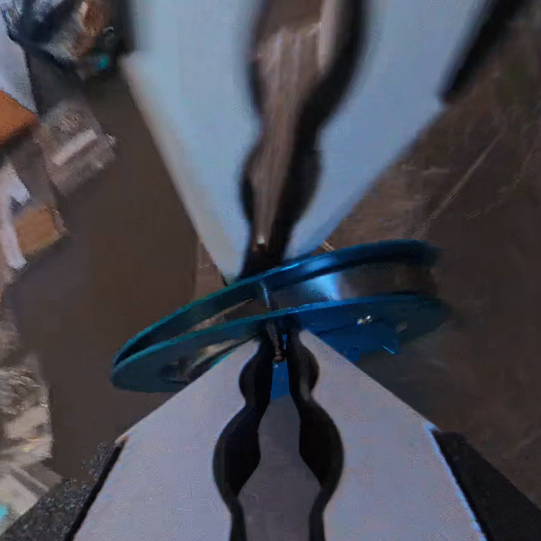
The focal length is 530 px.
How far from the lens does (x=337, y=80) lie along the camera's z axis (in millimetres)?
117

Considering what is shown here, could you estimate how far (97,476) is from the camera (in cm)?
8.2

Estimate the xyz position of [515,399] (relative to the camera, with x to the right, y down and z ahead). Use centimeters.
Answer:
(10.0, 5.5, 20.6)

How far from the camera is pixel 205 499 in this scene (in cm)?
7.6

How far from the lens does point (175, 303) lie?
0.286 meters

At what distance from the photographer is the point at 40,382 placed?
30.4 cm

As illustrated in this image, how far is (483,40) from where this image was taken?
109mm

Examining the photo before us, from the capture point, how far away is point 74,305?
0.313 m

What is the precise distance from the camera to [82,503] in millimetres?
76

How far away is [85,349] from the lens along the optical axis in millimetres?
299
